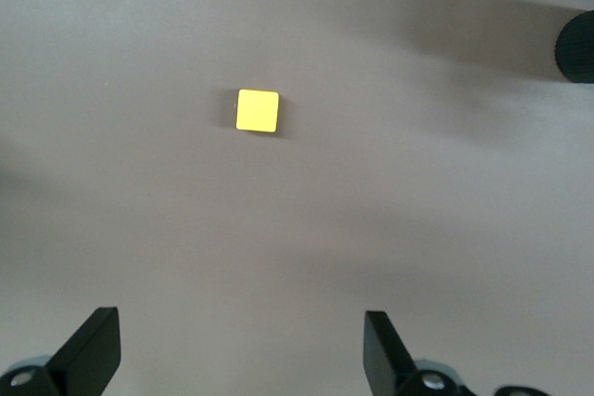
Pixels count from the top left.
Is the gripper going to be short of the yellow block even after moving 20 centimetres in the direction it points?
Answer: yes
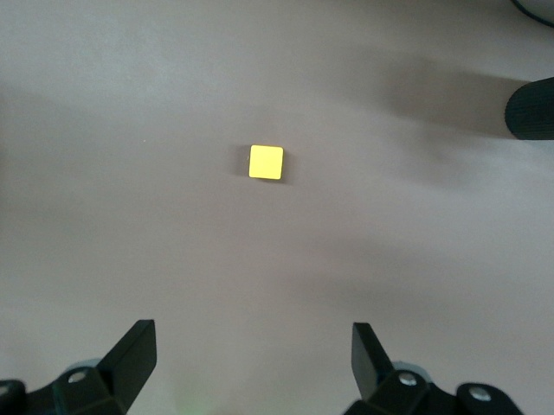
Is the gripper going to be short of the yellow block even after moving 80 centimetres in the direction it points?
Answer: no
